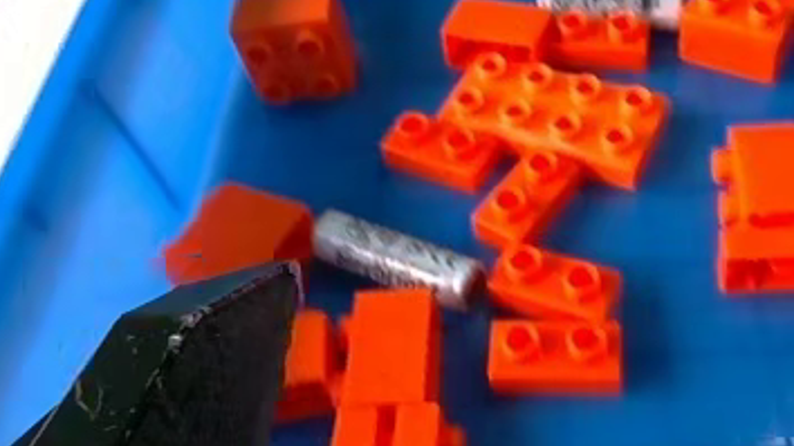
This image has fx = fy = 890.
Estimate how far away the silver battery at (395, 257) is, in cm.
22.2
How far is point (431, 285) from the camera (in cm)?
21.4
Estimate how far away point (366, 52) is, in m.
0.289
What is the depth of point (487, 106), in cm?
25.4
